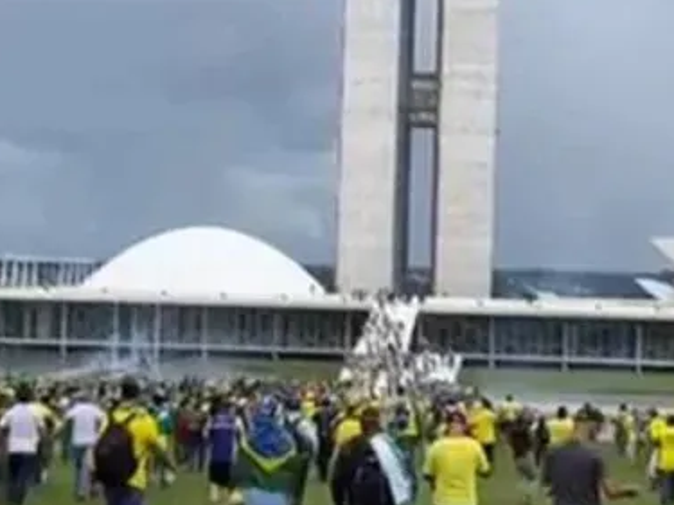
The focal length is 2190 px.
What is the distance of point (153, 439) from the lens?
16.3 metres

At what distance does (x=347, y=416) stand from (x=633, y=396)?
51.5 meters

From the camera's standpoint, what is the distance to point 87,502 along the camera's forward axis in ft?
77.5

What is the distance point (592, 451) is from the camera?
12234 millimetres

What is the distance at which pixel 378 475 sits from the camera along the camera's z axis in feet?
43.7

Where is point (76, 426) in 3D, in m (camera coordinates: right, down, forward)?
(-2.79, 1.87, 23.65)

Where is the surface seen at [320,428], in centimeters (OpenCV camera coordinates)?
(-21, 233, 2897)

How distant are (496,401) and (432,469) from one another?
144 feet

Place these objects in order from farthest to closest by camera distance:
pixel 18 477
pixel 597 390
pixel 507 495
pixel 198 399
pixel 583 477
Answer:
pixel 597 390
pixel 198 399
pixel 507 495
pixel 18 477
pixel 583 477

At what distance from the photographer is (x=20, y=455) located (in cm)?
2093

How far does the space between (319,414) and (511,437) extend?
2.69 metres

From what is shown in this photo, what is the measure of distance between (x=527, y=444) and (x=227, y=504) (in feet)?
23.2

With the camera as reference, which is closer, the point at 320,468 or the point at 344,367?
the point at 320,468

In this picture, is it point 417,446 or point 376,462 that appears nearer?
point 376,462

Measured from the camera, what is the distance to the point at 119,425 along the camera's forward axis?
46.7 ft

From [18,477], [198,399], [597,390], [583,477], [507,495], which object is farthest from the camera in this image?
[597,390]

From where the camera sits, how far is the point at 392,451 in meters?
13.6

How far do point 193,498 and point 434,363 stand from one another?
51.3 meters

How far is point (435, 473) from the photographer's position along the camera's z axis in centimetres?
1426

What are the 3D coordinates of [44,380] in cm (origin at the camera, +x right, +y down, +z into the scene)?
(-727, 317, 5482)

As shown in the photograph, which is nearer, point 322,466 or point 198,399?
point 322,466

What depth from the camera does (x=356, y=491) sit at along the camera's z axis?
13.4m

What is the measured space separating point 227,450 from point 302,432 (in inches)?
139
